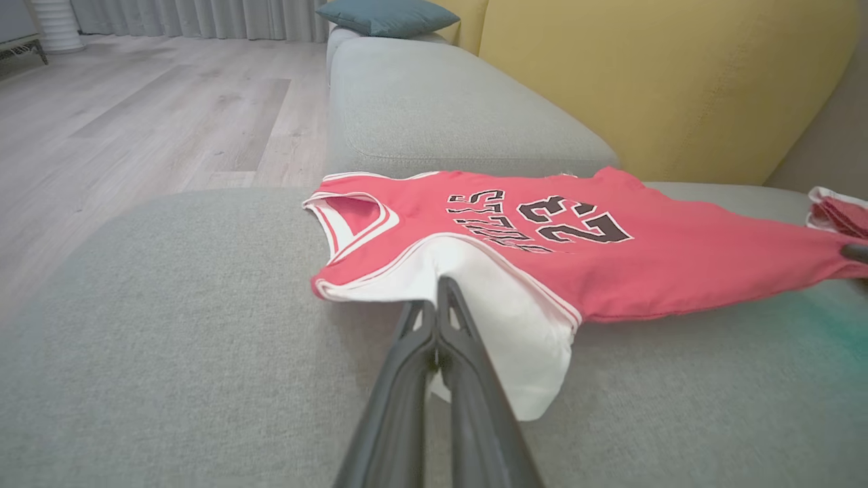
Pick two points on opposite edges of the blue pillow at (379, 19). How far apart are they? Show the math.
Real size ≈ 60.1 cm
Edge pixels: (326, 19), (459, 19)
Apparent size = 459 − 326 = 133 px
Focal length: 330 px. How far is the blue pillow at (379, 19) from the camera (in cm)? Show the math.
Depth = focal length × real size / apparent size = 330 × 60.1 / 133 = 149.1 cm
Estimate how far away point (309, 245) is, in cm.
27.9
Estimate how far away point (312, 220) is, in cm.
31.1
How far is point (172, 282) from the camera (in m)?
0.238
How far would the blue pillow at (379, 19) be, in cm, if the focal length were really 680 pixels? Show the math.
Depth = focal length × real size / apparent size = 680 × 60.1 / 133 = 307.3 cm
